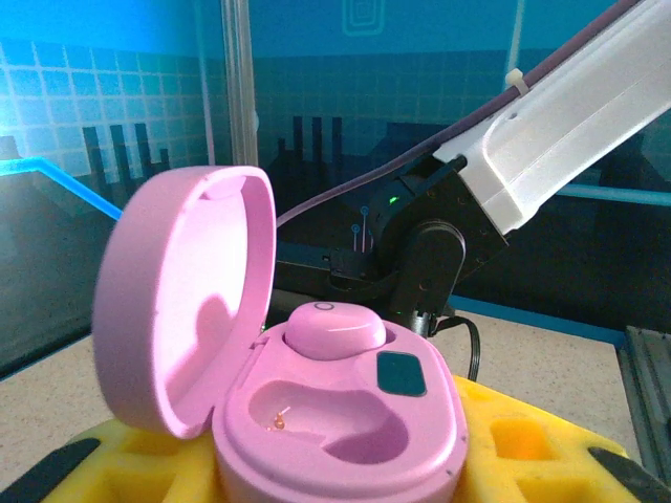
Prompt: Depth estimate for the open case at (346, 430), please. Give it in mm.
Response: Close to 71 millimetres.

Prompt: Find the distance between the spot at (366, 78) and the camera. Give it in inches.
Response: Roughly 27.8 inches from the viewpoint.

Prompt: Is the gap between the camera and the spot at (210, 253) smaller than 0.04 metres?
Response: No

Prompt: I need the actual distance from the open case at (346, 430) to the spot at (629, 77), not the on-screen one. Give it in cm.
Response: Around 23.4 centimetres.

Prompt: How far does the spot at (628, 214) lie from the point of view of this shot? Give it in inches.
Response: Somewhere near 23.3 inches.

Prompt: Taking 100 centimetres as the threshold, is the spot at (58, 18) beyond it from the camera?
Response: No

